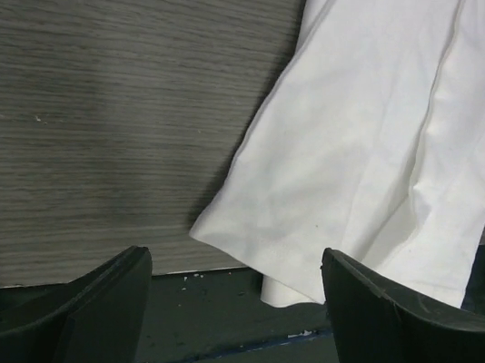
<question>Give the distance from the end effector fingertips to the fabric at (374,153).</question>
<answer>approx 5.5 inches</answer>
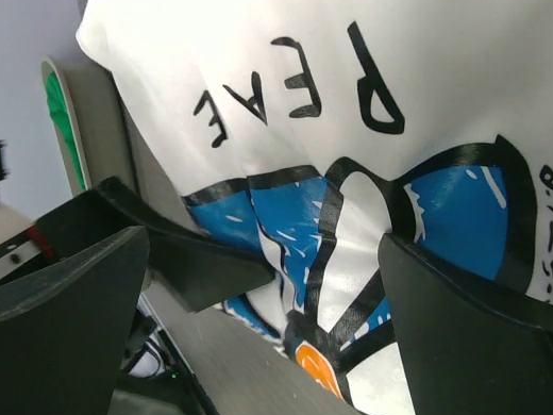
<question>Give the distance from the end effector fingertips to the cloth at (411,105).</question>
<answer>approx 2.8 inches</answer>
